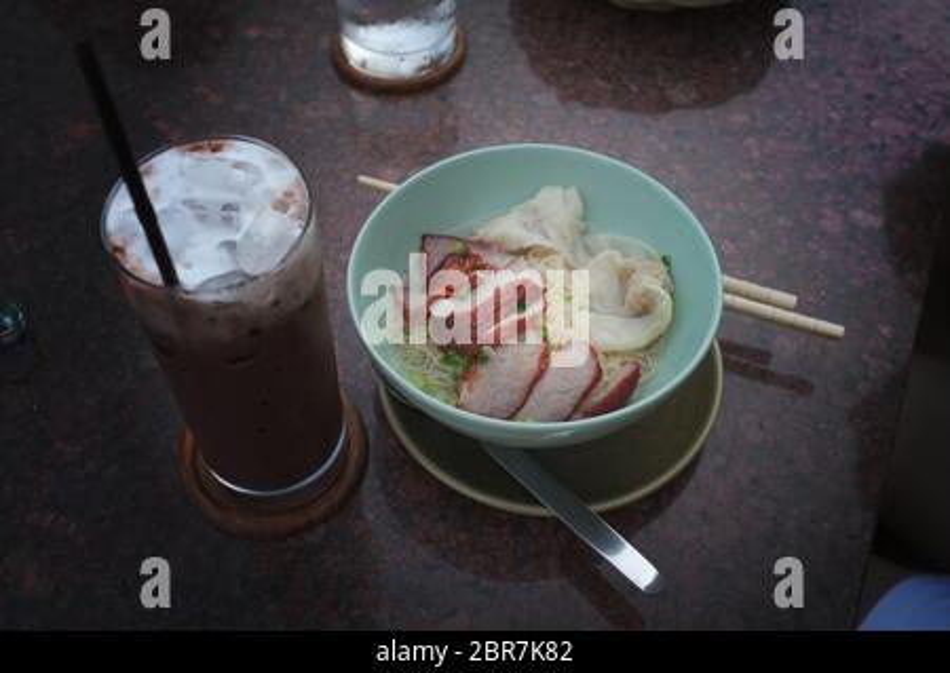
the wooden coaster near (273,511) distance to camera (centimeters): 66.3
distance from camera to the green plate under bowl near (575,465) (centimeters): 66.6
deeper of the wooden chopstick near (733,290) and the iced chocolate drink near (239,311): wooden chopstick
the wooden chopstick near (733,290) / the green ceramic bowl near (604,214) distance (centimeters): 7.5
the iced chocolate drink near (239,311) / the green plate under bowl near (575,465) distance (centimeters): 18.0
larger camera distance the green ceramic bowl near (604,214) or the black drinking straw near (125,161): green ceramic bowl
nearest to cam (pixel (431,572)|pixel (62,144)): pixel (431,572)
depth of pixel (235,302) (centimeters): 56.3
